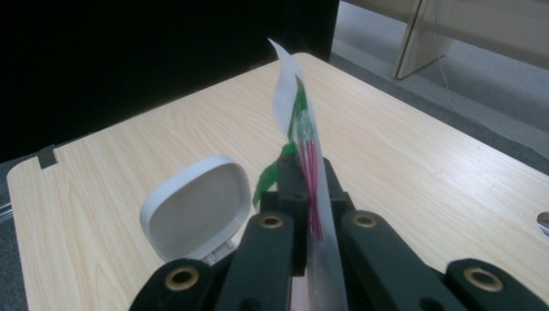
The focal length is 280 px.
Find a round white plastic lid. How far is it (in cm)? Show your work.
Location: (194, 210)
Endpoints: (150, 243), (246, 179)
Size in pixels = sqrt((246 - 150)^2 + (243 - 179)^2) = 115 px
Real size: about 7.3 cm
Depth = focal length * real size / size in pixels = 280 * 7.3 / 115 = 17.8 cm
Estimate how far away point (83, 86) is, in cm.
86.1
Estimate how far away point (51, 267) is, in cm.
30.9
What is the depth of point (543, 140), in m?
1.347
